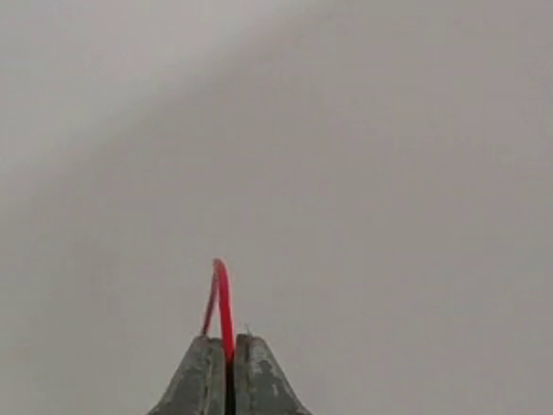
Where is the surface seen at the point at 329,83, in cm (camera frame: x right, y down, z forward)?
(3.4, -8.1, 54.6)

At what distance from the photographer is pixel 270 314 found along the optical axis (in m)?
0.607

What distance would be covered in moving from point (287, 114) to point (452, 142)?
0.369ft

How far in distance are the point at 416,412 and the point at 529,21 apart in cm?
30.0

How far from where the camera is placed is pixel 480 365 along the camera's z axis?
0.616 metres

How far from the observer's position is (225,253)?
1.939ft

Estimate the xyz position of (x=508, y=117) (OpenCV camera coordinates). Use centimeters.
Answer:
(15.3, -5.9, 55.1)

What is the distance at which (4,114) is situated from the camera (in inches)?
22.06

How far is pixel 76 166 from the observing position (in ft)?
1.879

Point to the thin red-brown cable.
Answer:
[221,298]

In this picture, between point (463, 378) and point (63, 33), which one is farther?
point (463, 378)

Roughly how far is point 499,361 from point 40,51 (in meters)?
0.399

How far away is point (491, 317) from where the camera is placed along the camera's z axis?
23.66 inches

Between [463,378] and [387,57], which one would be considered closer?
[387,57]

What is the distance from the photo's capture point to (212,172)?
571mm

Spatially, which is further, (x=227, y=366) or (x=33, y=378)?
(x=33, y=378)

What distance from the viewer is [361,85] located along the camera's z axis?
0.546 meters

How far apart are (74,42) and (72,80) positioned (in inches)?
1.00
